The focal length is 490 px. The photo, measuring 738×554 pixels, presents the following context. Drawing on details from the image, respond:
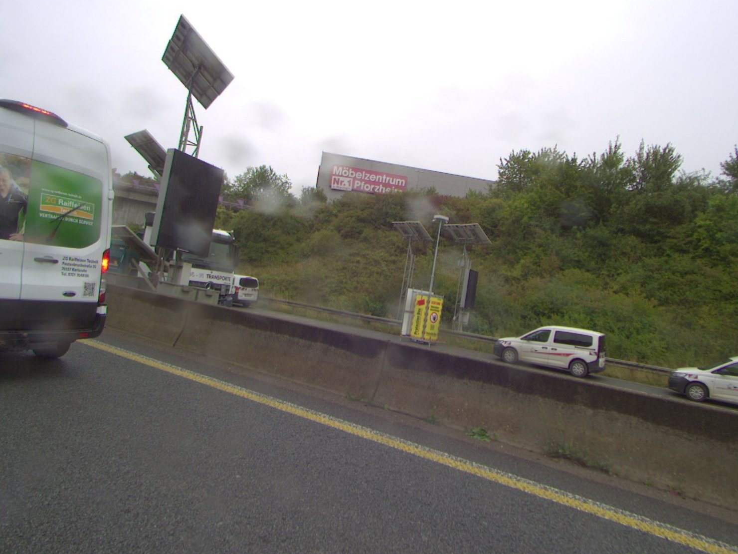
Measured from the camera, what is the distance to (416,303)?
23.8m

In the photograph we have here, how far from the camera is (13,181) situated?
500cm

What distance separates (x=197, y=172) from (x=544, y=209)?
102 ft

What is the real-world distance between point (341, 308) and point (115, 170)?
27.6 metres

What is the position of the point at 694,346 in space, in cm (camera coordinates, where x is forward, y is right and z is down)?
(2095, 1418, 291)

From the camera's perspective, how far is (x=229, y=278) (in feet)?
51.5

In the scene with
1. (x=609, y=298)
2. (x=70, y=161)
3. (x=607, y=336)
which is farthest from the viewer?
(x=609, y=298)

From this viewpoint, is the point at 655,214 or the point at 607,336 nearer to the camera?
the point at 607,336

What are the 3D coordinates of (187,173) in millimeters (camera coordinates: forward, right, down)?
(10983, -3989, -2181)

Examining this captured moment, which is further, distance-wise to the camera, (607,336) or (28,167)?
(607,336)

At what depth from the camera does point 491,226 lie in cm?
3981

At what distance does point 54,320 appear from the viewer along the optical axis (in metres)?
5.28

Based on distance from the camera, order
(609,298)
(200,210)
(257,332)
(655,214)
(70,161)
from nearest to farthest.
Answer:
(70,161) < (257,332) < (200,210) < (609,298) < (655,214)

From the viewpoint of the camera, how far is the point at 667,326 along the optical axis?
23897 mm

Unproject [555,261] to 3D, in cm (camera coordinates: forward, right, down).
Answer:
(3131, 1200, -98)

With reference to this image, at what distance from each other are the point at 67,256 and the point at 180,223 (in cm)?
561

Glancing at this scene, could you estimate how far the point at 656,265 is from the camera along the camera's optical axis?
2878cm

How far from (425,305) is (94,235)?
18726 millimetres

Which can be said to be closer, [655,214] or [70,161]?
[70,161]

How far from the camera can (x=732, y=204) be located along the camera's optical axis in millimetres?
29988

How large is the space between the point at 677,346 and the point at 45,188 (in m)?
26.3

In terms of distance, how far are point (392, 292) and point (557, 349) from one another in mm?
12619

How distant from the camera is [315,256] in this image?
42.5 meters
